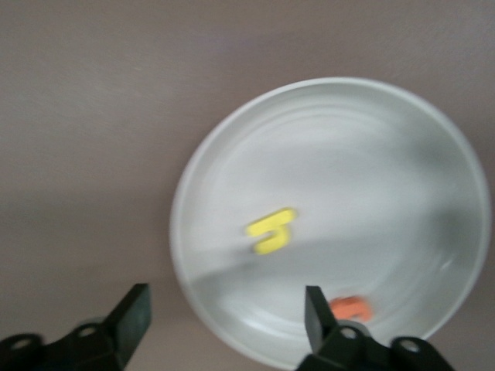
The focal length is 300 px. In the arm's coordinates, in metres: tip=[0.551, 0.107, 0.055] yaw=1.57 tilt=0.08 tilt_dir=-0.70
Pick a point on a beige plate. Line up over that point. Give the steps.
Beige plate: at (232, 154)
Where the gripper would land: (237, 258)
Error right in the image ≈ -0.002 m
Error up in the image ≈ 0.073 m
Image right, in the arm's axes = (cos(yaw), sin(yaw)) = (cos(1.57), sin(1.57)) = (0.001, 1.000)
Image up, in the arm's axes = (-sin(yaw), cos(yaw)) = (-1.000, 0.001)
Move = error right × image right + error up × image up = -0.002 × (0.001, 1.000) + 0.073 × (-1.000, 0.001) = (-0.073, -0.002) m
Goal = tip + move = (0.551, 0.107) + (-0.073, -0.002) = (0.478, 0.105) m
Length of the move = √((-0.073)² + (-0.002)²) = 0.073 m
Lined up to begin with (within 0.02 m)? 0.073 ≥ 0.02, so no
